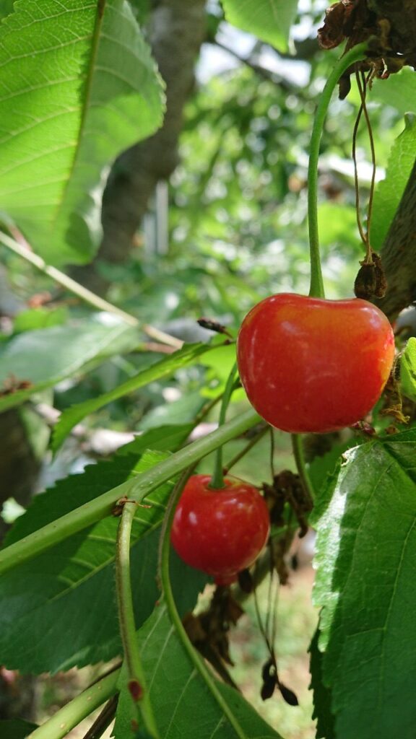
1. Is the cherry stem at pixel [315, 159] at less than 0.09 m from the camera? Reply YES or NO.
NO
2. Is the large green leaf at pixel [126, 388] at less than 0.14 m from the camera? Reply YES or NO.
NO
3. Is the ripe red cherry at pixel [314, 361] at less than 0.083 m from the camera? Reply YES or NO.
NO
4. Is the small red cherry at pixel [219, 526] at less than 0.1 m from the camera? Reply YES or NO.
NO
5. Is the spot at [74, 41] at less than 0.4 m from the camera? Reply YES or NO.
YES
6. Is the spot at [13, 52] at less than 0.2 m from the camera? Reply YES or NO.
YES
